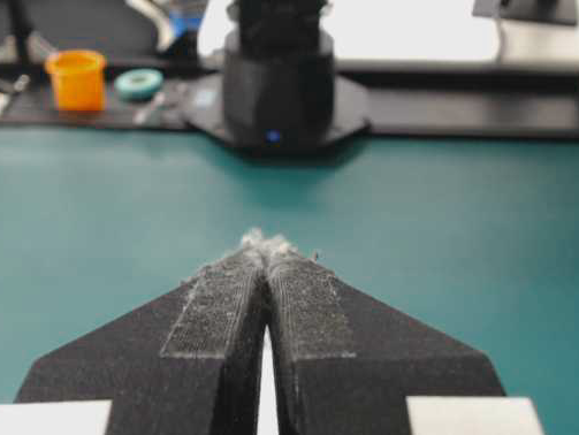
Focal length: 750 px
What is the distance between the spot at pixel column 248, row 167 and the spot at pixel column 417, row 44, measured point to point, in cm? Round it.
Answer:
I'd say 38 cm.
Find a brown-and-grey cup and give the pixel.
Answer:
No brown-and-grey cup in view, so I can't say.
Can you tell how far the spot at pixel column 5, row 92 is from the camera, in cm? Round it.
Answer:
Its depth is about 92 cm.
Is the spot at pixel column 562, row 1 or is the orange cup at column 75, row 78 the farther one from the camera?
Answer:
The spot at pixel column 562, row 1 is further.
